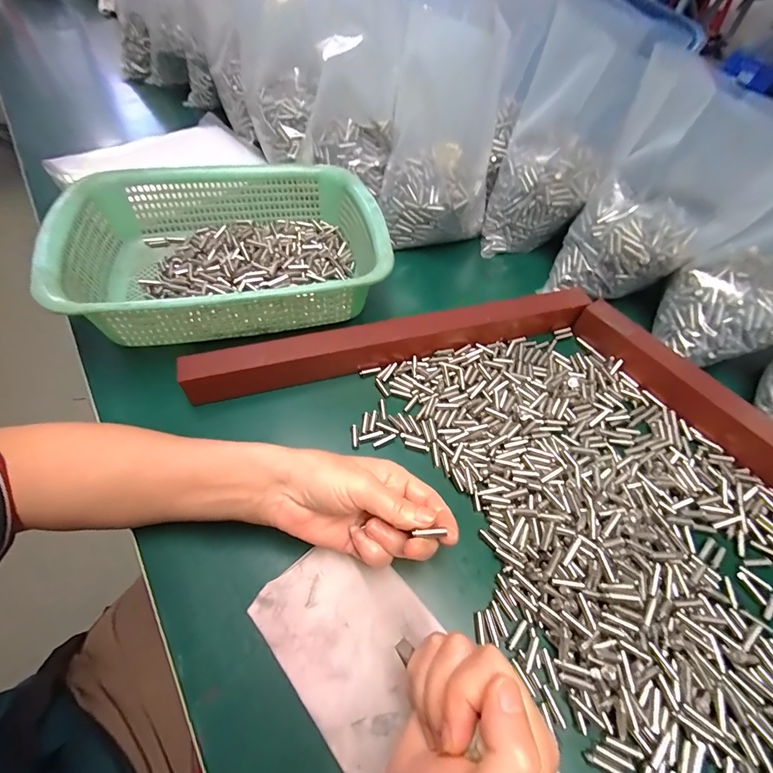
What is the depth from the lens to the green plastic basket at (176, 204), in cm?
39.3
